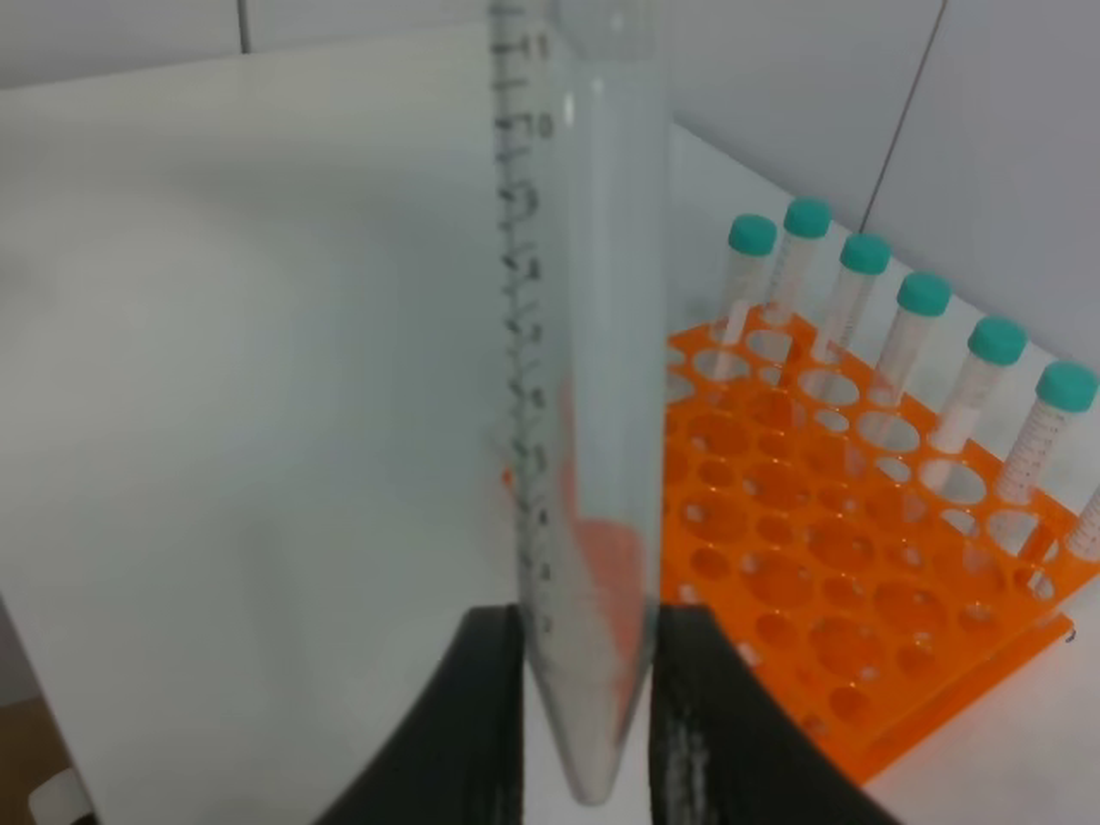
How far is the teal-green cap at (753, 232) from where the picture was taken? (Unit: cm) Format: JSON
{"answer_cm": 46}
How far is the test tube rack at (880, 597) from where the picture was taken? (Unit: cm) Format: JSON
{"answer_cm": 39}
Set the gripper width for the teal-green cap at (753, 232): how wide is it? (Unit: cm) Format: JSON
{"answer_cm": 2}
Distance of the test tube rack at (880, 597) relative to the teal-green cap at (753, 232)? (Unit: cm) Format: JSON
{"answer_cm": 17}
